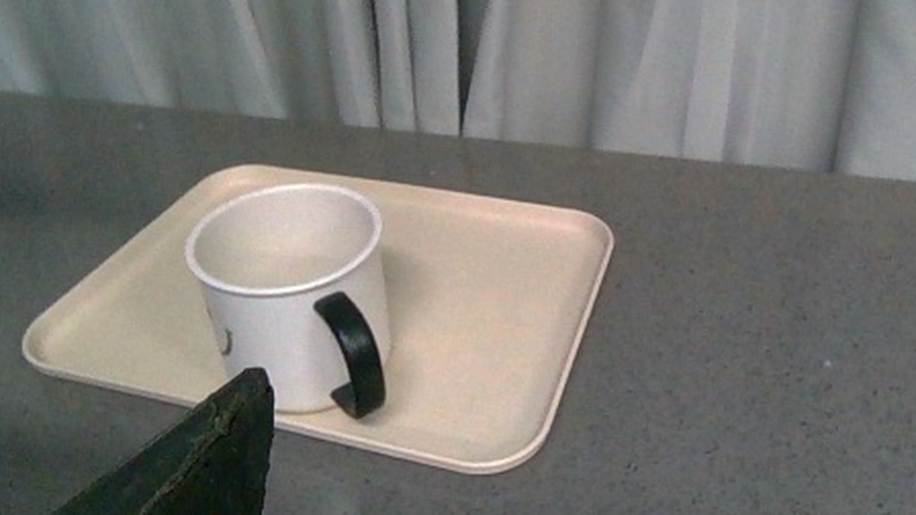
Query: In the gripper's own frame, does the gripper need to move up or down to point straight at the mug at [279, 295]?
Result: To aim directly at the mug at [279, 295], the end effector must shift, in its own frame, down.
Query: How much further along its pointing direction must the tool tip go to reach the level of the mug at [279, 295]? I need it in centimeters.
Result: Along the gripper's pointing direction, the mug at [279, 295] lies ahead of the fingertips by 23.0 cm.
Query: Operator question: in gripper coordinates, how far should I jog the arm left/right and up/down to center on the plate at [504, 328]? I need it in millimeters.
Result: Aligning the claw with the plate at [504, 328] in the end effector's frame takes 33 mm to the left and 227 mm down.
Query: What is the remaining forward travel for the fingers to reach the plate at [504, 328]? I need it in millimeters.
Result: The gripper's remaining advance to be level with the plate at [504, 328] is 304 mm.
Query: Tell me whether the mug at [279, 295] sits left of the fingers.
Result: Yes
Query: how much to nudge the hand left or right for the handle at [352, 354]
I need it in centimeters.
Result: In the left-right direction, the handle at [352, 354] is displaced from the claw by 9.5 cm to the left.
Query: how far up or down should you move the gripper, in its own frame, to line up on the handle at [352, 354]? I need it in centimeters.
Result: In the gripper frame, the vertical correction needed to align with the handle at [352, 354] is 16.9 cm down.
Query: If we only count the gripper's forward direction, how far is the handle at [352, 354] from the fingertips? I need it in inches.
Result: Measured along the approach axis, the fingertips are short of the handle at [352, 354] by 8.3 in.
